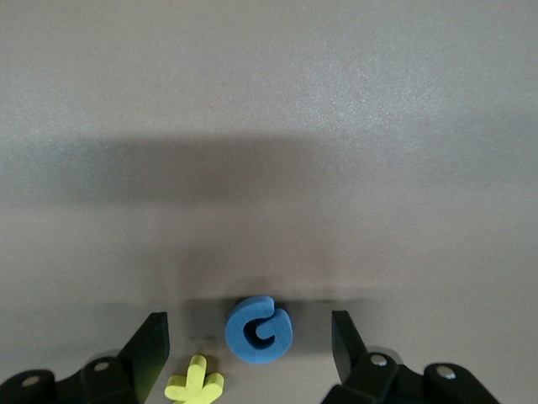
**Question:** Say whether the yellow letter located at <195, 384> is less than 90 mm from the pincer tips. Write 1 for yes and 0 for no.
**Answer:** 1

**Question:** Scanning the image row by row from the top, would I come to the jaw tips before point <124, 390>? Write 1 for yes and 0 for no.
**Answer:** 1

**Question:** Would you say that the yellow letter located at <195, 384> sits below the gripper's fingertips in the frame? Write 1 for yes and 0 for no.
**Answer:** 1

